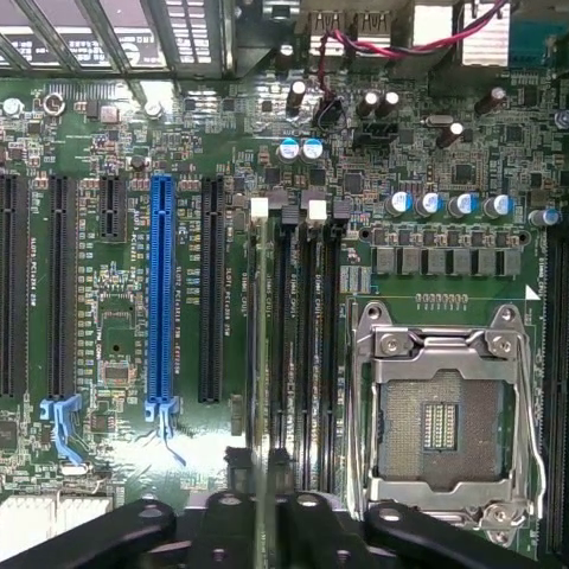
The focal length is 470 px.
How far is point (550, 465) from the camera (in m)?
0.19
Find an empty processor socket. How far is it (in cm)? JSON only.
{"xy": [440, 416], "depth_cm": 19.3}
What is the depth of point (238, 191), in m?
0.19
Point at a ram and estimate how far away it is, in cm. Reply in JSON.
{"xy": [260, 355], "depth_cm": 19.3}
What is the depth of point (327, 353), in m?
0.19
